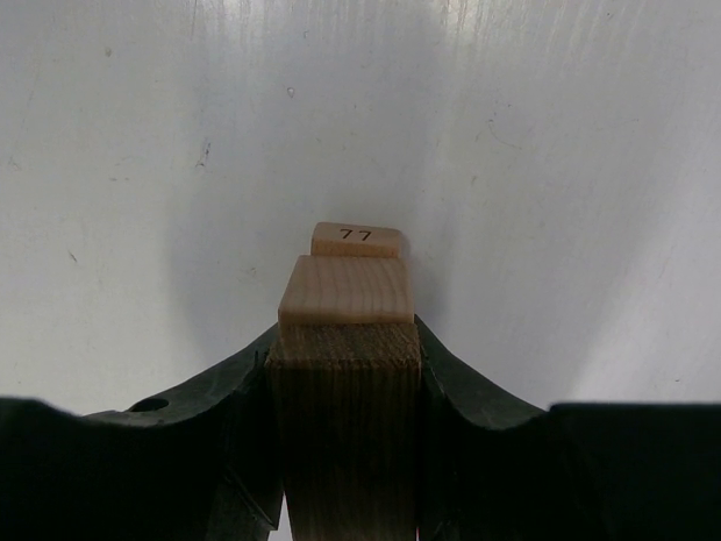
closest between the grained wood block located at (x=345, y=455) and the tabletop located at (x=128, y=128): the grained wood block
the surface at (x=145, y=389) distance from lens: 16.6 centimeters
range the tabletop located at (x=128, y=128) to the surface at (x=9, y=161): 3.8 centimeters
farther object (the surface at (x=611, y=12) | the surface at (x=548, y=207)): the surface at (x=548, y=207)
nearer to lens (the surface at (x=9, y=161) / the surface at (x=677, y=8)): the surface at (x=677, y=8)
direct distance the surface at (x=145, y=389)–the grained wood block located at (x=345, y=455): 10.5 centimeters
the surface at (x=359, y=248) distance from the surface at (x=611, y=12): 8.5 centimeters
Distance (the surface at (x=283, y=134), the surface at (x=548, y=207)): 7.7 centimeters
